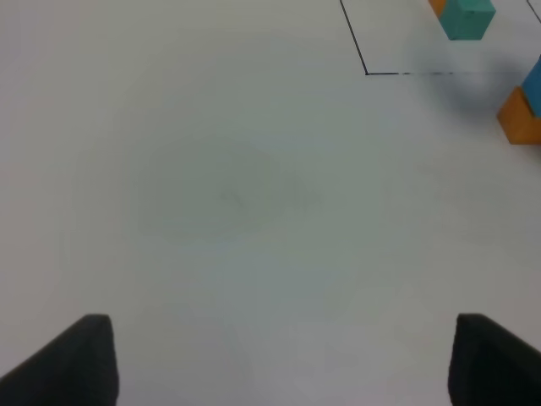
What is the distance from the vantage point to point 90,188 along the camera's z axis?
0.412m

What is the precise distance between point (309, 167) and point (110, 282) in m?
0.191

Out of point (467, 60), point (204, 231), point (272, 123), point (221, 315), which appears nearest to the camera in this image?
point (221, 315)

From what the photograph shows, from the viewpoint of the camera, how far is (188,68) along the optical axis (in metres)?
0.500

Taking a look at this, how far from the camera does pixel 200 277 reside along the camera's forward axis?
1.245 ft

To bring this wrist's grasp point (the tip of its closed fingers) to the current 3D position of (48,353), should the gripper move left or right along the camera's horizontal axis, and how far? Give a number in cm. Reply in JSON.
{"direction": "left", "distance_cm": 4.6}

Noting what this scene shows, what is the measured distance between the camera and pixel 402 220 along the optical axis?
43.0 cm

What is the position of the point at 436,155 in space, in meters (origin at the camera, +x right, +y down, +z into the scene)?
(0.149, -0.047, 0.475)

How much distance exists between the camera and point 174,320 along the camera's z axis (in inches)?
14.15

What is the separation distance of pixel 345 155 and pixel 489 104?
173 mm

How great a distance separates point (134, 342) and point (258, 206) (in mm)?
142

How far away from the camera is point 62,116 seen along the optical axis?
449 mm

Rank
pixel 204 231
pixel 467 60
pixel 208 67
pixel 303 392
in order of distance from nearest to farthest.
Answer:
1. pixel 303 392
2. pixel 204 231
3. pixel 208 67
4. pixel 467 60

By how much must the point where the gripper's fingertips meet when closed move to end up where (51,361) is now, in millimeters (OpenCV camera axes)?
(-44, -2, -29)

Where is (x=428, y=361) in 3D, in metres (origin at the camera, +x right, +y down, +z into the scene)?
(0.108, 0.109, 0.364)

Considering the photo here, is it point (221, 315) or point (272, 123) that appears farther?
point (272, 123)

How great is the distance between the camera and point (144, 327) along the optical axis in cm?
35.4

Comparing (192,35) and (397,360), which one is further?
(192,35)

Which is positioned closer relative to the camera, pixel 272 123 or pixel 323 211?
pixel 323 211

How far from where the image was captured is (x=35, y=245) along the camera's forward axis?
1.242ft

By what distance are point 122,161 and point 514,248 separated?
33.2 centimetres

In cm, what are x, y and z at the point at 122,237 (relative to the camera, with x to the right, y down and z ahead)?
(-11.6, 2.4, 39.1)

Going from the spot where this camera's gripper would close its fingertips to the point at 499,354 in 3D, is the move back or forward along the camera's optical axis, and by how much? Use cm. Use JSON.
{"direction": "back", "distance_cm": 2.3}

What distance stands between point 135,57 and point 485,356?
467mm

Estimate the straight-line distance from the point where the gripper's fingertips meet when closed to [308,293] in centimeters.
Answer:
26.2

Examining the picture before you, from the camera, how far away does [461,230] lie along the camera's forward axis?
0.431 m

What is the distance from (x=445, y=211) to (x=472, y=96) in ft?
0.509
